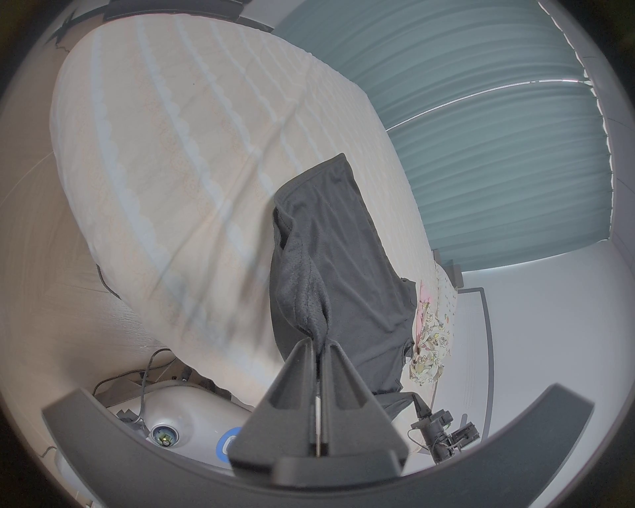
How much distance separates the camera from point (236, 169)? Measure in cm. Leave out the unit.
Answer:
17.2
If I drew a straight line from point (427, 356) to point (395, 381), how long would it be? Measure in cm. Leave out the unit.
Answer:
26.7
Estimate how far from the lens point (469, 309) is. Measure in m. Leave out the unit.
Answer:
1.254
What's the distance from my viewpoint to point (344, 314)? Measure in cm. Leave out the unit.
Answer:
27.0
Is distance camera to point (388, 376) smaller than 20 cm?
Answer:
No.
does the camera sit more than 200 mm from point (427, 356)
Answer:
Yes.
